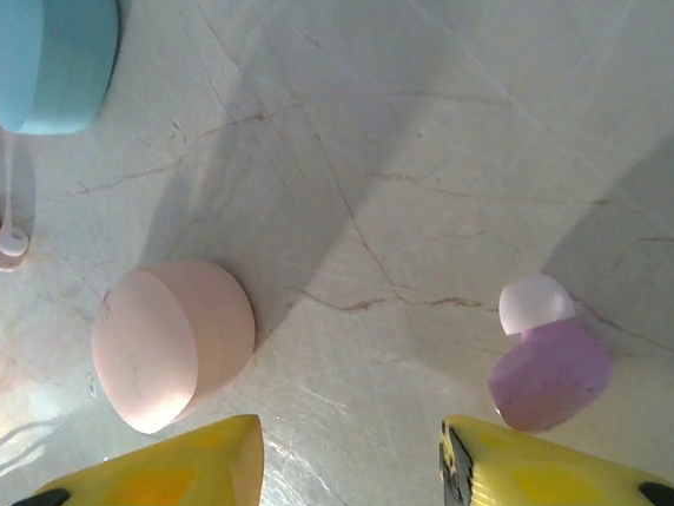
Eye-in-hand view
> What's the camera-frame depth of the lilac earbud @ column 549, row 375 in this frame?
Looking through the camera, the lilac earbud @ column 549, row 375 is about 7.9 cm away.
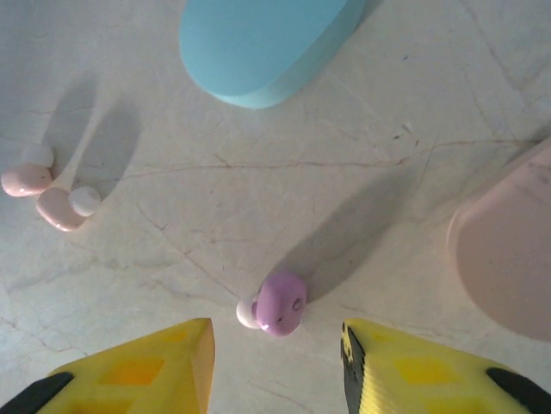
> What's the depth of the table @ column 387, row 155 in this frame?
Looking through the camera, the table @ column 387, row 155 is about 10.7 cm away.
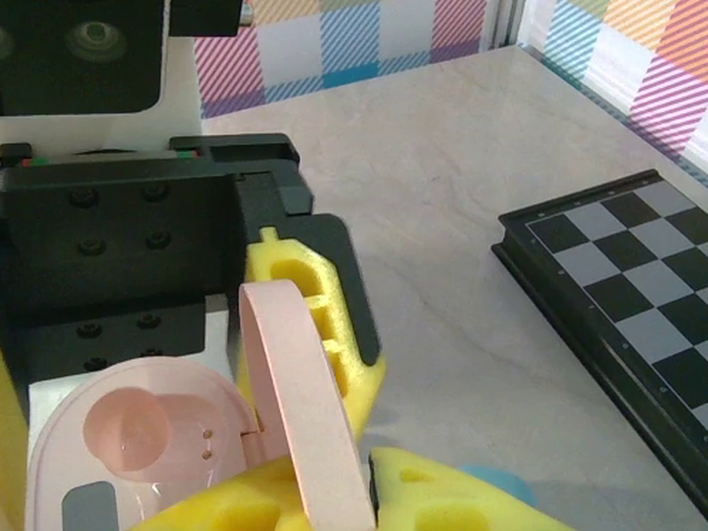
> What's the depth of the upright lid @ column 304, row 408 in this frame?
Looking through the camera, the upright lid @ column 304, row 408 is about 7.1 cm away.
